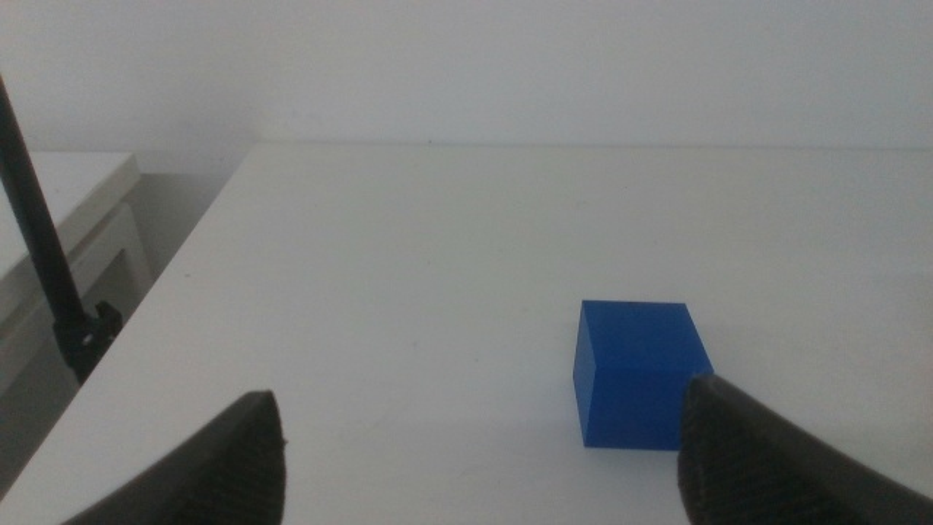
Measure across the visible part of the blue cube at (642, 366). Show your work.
Actual size ≈ 6.8 cm
Edges: (639, 448), (645, 302)
Apparent size = √((645 - 639)² + (448 - 302)²) = 146 px
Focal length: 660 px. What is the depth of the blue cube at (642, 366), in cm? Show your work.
Distance from the camera = focal length × actual size / apparent size = 660 × 6.8 / 146 = 30.7 cm
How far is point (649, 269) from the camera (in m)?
0.45
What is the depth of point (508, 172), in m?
0.58
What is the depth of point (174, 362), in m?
0.37
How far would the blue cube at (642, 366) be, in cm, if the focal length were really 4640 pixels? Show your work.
Distance from the camera = focal length × actual size / apparent size = 4640 × 6.8 / 146 = 216.1 cm
